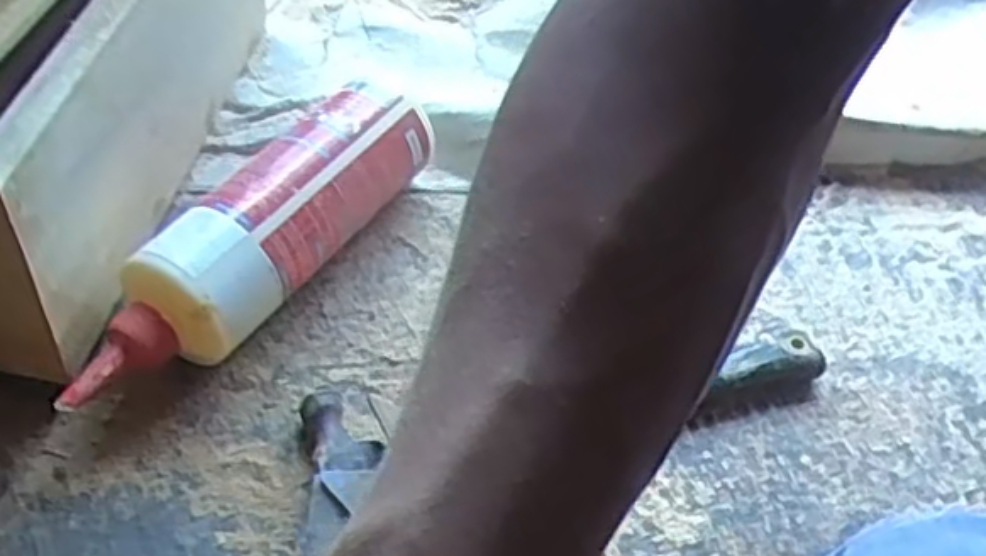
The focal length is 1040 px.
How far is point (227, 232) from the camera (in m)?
0.505
